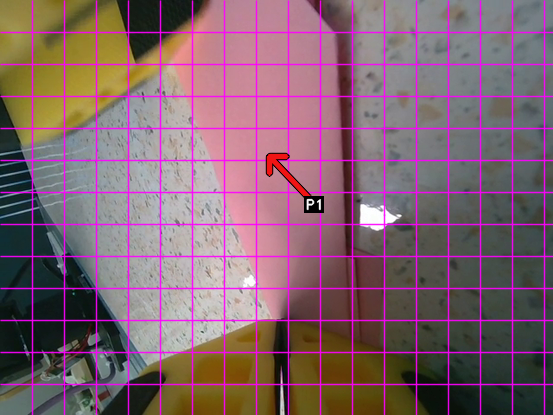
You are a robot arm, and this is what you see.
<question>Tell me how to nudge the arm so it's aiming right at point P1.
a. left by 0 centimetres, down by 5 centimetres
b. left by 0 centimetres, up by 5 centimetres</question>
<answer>b</answer>
